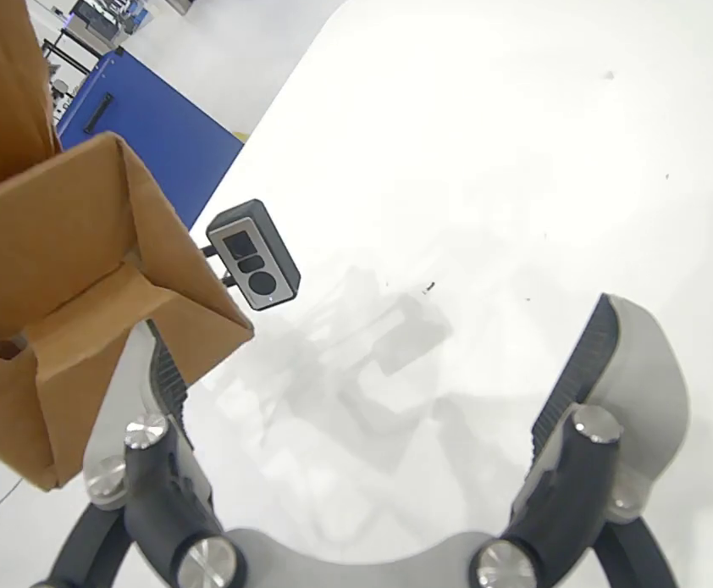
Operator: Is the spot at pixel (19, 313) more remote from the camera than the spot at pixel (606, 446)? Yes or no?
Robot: yes
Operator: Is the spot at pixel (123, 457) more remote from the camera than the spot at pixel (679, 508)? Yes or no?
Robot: no
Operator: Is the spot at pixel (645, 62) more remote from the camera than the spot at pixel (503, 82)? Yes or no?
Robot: no
